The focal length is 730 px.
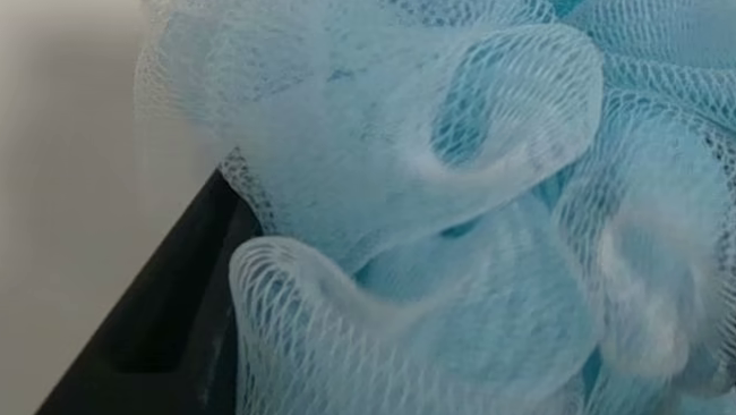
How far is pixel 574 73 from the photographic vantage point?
91mm

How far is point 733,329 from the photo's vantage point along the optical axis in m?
0.09

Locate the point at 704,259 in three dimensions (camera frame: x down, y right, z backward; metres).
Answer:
(0.006, 0.041, -0.087)

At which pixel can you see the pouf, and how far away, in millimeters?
(490, 99), 90 millimeters

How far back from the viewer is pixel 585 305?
0.286 feet

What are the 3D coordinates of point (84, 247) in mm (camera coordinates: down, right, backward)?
(12, -90, -240)

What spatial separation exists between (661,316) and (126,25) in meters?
0.22

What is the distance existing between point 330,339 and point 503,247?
2.4 centimetres

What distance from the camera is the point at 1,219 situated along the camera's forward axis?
0.787ft

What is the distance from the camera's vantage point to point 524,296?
87mm

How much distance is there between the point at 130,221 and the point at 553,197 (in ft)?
0.59

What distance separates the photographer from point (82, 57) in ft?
0.83

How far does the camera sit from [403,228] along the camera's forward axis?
0.09 metres

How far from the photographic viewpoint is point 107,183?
0.801ft
